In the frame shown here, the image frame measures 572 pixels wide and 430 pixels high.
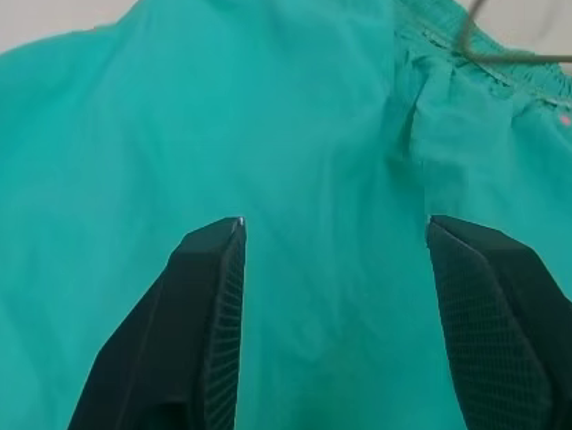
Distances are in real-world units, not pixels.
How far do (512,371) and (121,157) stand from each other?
0.582 feet

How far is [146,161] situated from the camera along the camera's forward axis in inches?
8.38

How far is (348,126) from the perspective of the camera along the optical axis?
8.49 inches

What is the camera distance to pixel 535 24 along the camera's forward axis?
299mm

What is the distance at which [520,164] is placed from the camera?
21.5 centimetres

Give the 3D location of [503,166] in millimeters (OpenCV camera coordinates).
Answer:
(86, -19, 213)

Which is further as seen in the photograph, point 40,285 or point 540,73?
point 540,73

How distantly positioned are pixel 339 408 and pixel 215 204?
3.23 inches

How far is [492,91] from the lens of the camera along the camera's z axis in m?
0.259

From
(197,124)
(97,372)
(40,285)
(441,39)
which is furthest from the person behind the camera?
(441,39)

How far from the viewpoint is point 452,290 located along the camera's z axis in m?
0.090

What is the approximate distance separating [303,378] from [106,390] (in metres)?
0.112

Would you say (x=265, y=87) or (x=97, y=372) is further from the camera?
(x=265, y=87)

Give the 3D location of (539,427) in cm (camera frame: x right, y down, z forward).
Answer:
(2.9, 2.4, 6.3)

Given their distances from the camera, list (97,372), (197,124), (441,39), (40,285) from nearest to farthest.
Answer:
1. (97,372)
2. (40,285)
3. (197,124)
4. (441,39)

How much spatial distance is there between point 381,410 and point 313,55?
0.150m

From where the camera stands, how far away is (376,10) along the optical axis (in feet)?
0.797

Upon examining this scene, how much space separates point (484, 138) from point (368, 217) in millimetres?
62

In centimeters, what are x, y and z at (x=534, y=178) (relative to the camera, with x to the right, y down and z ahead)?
(9.8, -1.5, 21.3)

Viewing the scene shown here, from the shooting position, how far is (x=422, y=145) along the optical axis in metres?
0.217

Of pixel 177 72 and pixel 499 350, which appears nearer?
pixel 499 350

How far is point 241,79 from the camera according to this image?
0.244 metres

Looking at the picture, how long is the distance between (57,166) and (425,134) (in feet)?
0.487
